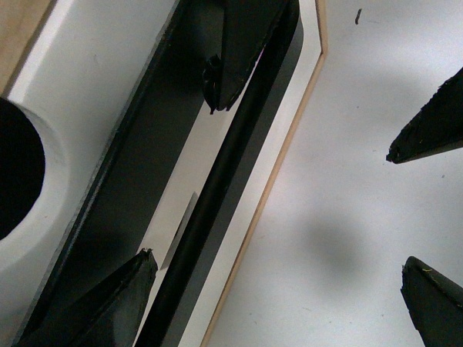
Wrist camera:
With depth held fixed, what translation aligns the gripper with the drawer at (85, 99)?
The move is 4.9 centimetres left and 5.1 centimetres up.

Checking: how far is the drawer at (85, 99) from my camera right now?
It's about 7.5 centimetres away.

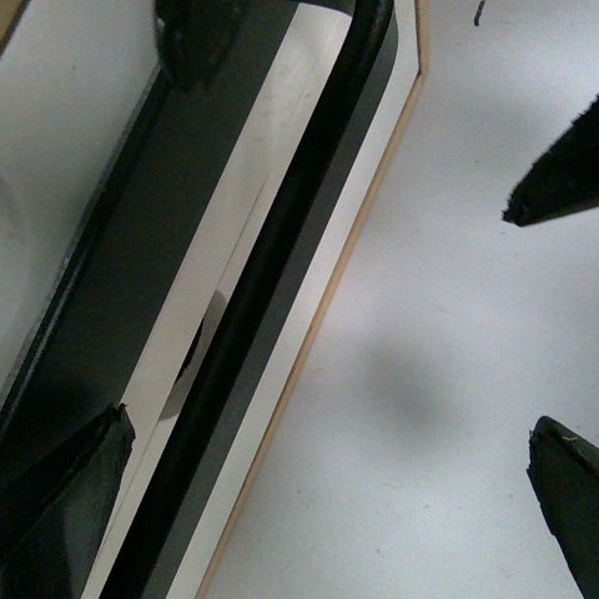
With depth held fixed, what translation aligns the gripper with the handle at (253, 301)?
The move is 1.3 centimetres left and 2.5 centimetres up.

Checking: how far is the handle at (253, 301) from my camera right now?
It's about 9.0 centimetres away.

